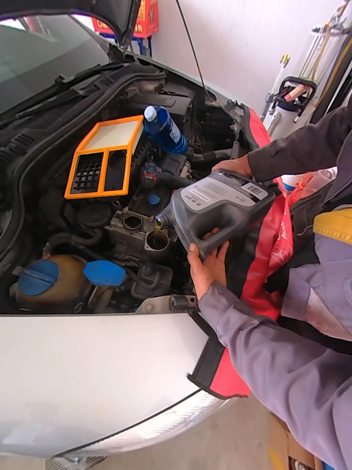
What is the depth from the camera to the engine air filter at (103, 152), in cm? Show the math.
Edge pixels: (142, 115), (65, 198)
Actual span across the line of sight ≈ 36.8 cm
Apparent span = √((142 − 65)² + (198 − 115)²) = 113 px
Focal length ≈ 160 px
Depth = focal length × actual span / apparent span = 160 × 36.8 / 113 = 52.1 cm
